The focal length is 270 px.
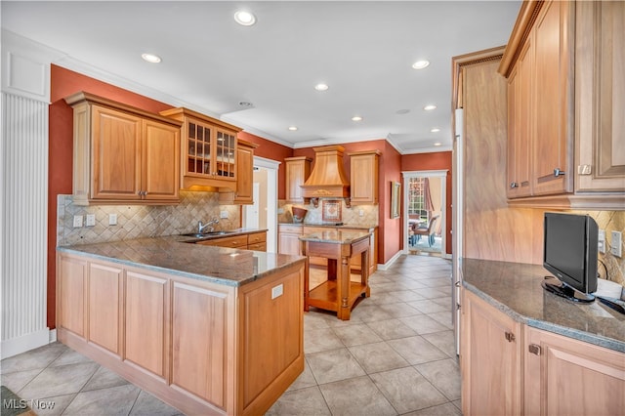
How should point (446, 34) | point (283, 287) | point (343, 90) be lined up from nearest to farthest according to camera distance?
point (283, 287), point (446, 34), point (343, 90)

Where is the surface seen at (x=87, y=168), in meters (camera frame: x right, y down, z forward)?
(-2.09, -0.37, 2.55)

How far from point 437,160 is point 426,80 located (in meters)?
3.96

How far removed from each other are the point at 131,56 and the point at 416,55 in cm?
268

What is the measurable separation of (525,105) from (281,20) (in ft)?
5.72

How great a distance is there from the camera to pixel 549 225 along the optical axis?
4.99 ft

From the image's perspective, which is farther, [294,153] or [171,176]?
[294,153]

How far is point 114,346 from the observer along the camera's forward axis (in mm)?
2066

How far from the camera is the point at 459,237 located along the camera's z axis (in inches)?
85.8

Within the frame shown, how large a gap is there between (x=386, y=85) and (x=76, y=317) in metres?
3.85

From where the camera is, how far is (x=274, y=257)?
2.05 m

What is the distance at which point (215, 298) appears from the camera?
156cm

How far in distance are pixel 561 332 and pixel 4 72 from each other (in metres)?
3.99

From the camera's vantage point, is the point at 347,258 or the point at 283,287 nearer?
the point at 283,287

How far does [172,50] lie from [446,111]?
3651mm

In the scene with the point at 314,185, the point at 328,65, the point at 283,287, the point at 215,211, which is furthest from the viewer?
the point at 314,185

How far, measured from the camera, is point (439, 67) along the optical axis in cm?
276

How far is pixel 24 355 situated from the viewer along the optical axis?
2352mm

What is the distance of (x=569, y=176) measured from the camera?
1088 mm

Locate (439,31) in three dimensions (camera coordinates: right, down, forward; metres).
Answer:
(1.02, -1.41, 2.19)

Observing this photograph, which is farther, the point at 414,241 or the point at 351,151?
the point at 414,241

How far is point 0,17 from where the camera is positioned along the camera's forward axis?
82.0 inches

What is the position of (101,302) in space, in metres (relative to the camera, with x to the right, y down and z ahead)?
(-1.66, 0.74, 2.15)
